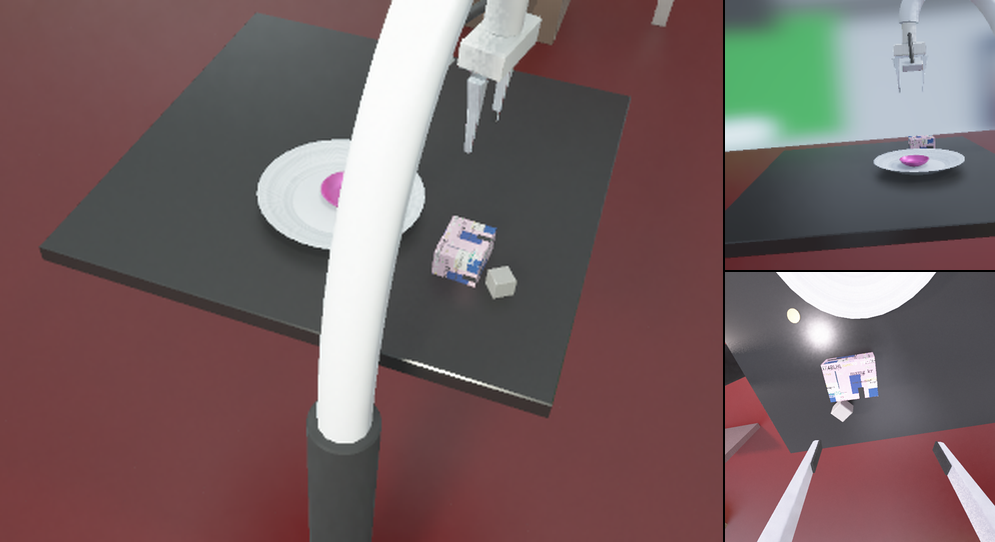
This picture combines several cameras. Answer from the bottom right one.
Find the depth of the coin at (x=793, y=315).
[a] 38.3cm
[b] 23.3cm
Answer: b
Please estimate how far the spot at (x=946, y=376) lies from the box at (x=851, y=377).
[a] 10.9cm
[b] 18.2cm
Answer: b
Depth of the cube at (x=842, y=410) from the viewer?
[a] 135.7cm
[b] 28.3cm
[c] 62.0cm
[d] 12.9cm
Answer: b
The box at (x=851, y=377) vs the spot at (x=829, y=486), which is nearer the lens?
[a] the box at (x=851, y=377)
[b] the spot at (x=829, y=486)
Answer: a
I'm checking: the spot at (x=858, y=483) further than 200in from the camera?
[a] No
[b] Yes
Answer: a
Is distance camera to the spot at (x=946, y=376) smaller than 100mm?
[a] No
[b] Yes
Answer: a
